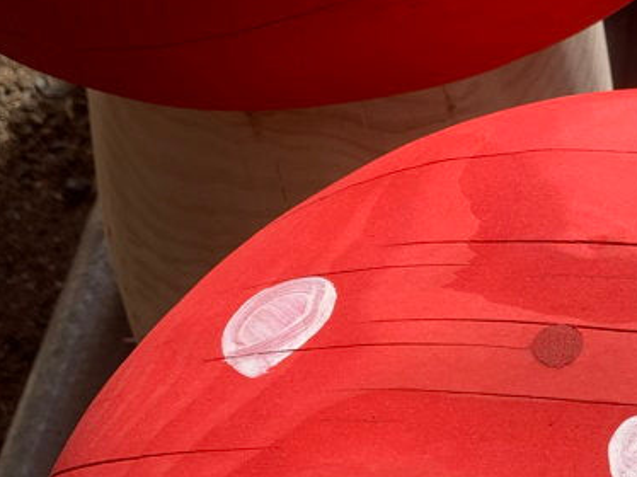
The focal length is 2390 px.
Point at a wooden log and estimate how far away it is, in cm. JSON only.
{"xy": [273, 162], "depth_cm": 86.3}
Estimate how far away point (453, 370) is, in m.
0.577
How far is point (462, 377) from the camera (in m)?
0.576
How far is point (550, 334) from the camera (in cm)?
57.9
